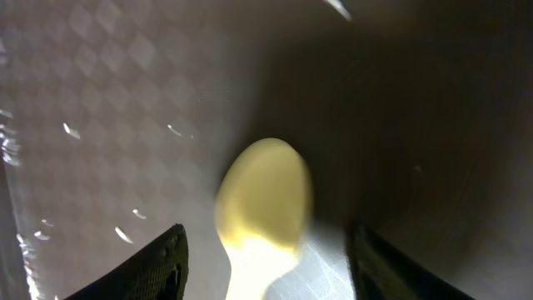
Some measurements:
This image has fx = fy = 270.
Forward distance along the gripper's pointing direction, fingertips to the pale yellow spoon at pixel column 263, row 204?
Roughly 0.9 cm.
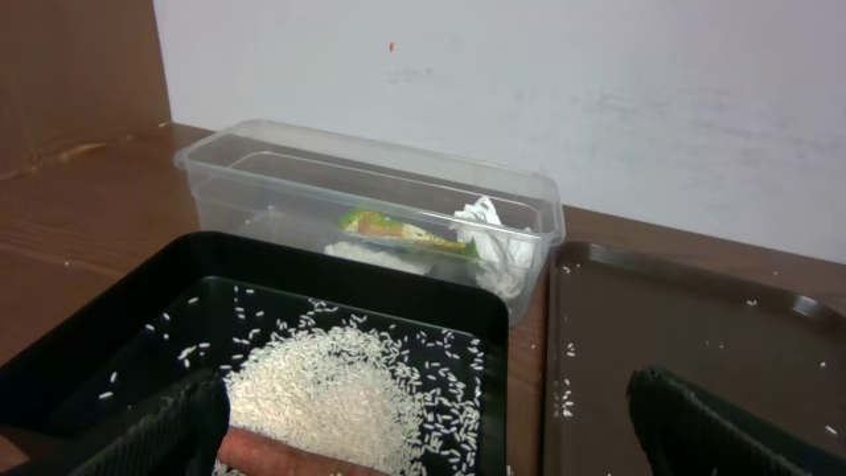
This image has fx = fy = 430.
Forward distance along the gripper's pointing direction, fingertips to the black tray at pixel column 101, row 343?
Roughly 14.8 cm.
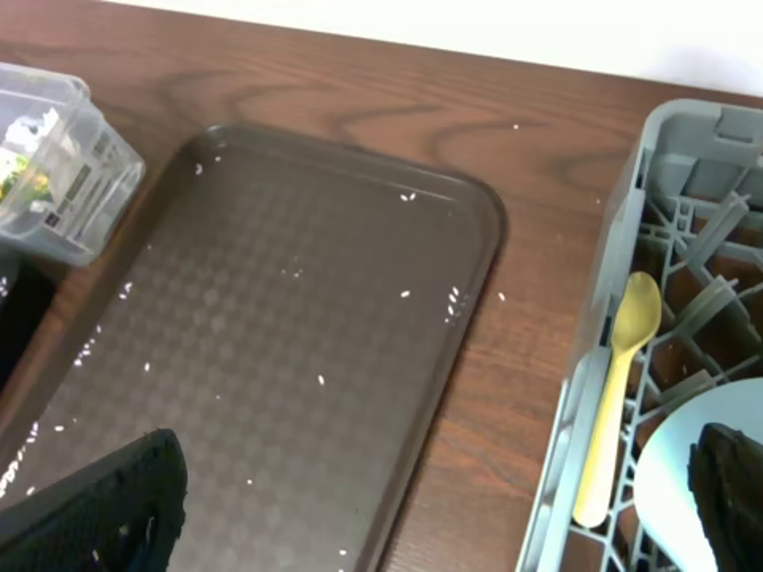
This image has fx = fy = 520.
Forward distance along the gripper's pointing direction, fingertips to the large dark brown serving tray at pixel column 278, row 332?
Roughly 26.7 cm.
